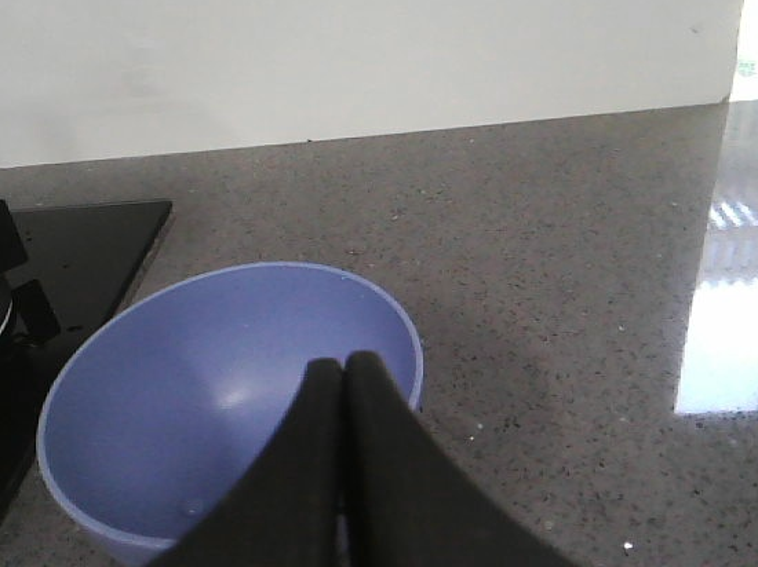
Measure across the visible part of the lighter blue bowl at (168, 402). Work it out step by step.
True span ≈ 14.8 cm
Opposite edges: (48, 486), (385, 292)
Apparent span = √((385 - 48)² + (486 - 292)²) = 389 px
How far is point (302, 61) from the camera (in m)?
0.596
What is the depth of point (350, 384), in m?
0.100
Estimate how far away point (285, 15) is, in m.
0.577
